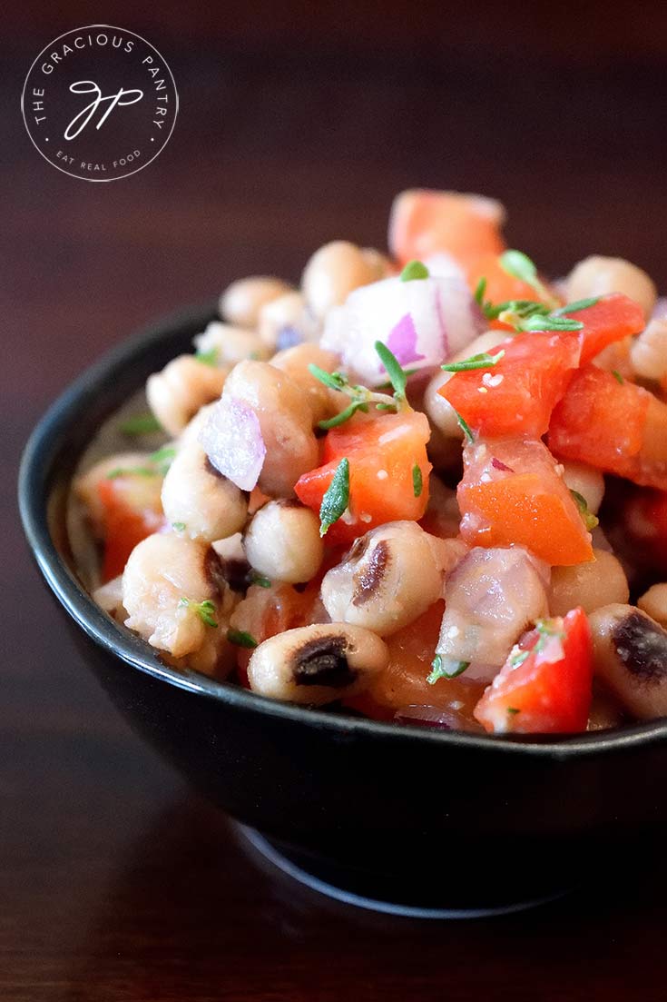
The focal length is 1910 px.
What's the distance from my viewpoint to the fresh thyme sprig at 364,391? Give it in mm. 169 mm
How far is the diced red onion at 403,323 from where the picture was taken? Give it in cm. 17.8 cm
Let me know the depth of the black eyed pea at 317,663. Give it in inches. 6.1 in
